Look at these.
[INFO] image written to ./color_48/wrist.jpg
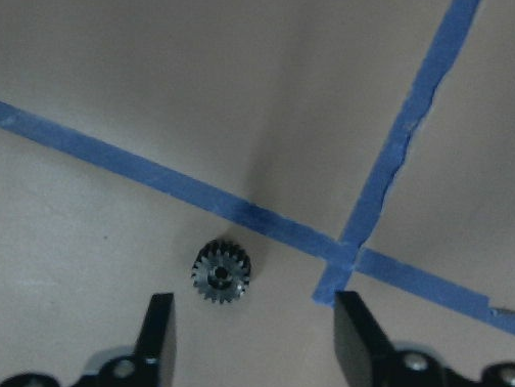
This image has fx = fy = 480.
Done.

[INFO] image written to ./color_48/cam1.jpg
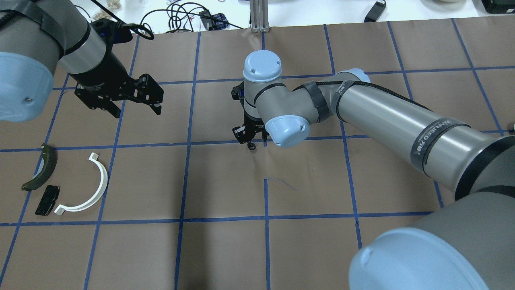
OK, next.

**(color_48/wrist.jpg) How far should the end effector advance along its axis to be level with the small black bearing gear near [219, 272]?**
2.0 centimetres

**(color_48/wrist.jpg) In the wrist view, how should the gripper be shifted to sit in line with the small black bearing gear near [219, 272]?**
Left by 1.2 centimetres, up by 0.8 centimetres

